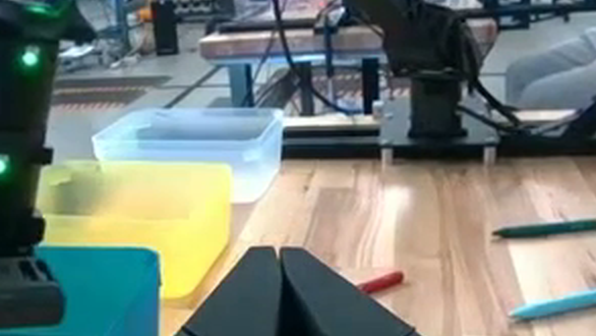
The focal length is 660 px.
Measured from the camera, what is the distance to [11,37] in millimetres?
300

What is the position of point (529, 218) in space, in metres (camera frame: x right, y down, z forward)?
(0.197, 0.044, 0.590)

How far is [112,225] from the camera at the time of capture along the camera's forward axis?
47.0 cm

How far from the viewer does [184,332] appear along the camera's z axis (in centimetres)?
7.3

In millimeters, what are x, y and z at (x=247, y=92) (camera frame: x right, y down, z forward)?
(-147, -212, 1853)

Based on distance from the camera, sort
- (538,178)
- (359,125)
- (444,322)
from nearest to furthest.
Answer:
(444,322), (538,178), (359,125)

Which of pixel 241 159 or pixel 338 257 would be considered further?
pixel 241 159

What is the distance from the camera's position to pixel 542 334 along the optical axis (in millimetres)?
429

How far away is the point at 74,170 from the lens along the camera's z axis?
0.61 metres

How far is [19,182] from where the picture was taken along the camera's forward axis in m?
0.32

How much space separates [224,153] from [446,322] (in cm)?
28.4

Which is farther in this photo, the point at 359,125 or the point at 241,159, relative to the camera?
the point at 359,125

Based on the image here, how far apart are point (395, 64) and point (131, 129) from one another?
0.31 metres

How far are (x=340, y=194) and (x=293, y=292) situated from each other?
0.59m

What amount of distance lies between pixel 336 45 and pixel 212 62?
0.34 metres

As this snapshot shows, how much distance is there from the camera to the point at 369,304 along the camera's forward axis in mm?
83

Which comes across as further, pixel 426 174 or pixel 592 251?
pixel 426 174

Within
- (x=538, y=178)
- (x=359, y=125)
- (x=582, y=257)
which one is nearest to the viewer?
(x=582, y=257)

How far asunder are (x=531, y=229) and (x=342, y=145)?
263mm

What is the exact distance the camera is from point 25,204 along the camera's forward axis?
1.084ft

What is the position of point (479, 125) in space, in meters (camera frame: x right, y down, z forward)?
(0.199, -0.048, 0.761)

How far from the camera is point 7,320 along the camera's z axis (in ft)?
1.02

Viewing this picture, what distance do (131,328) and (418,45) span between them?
47.8 cm
